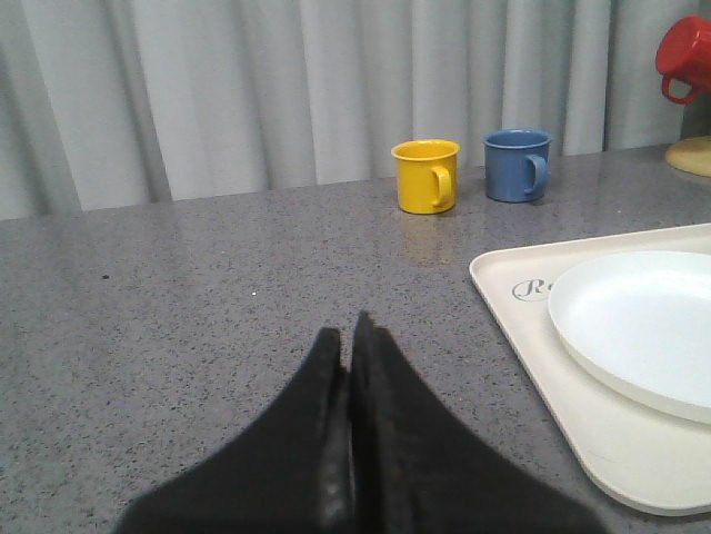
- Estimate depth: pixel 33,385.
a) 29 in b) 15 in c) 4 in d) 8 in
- b) 15 in
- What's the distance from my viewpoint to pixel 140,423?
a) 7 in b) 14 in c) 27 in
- b) 14 in
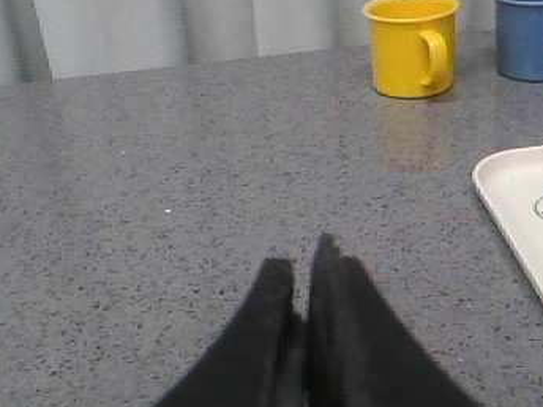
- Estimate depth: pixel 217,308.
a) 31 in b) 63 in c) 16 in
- c) 16 in
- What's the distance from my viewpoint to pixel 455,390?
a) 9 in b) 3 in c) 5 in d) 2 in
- b) 3 in
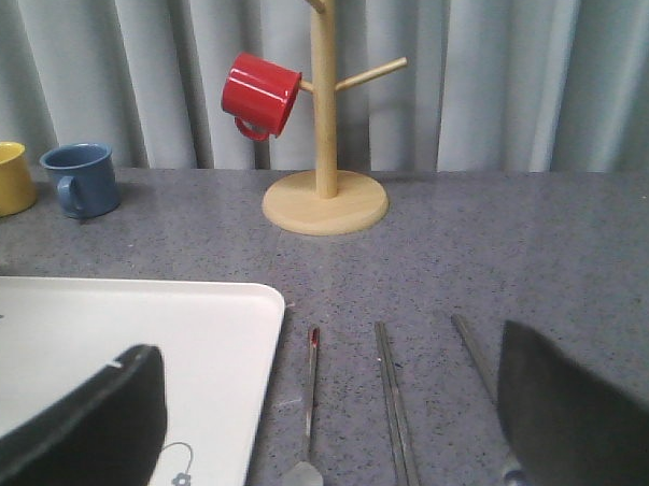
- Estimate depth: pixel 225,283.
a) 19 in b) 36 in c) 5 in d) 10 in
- a) 19 in
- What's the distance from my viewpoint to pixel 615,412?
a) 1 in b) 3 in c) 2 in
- b) 3 in
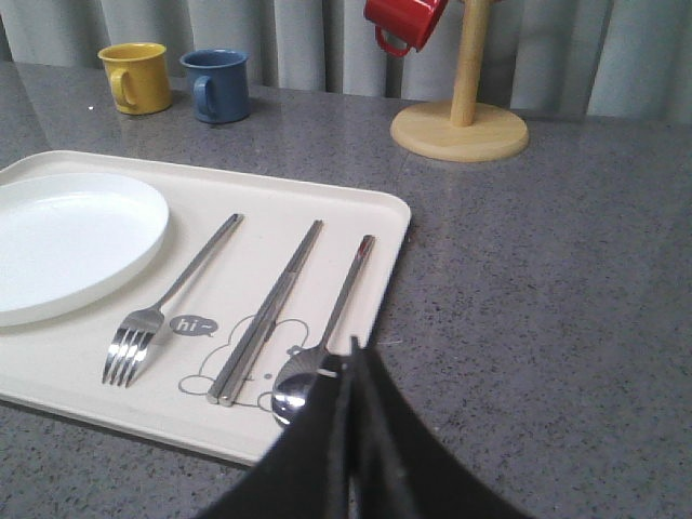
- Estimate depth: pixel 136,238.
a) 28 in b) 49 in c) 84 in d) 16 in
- d) 16 in
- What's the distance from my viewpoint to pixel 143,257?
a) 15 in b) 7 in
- a) 15 in
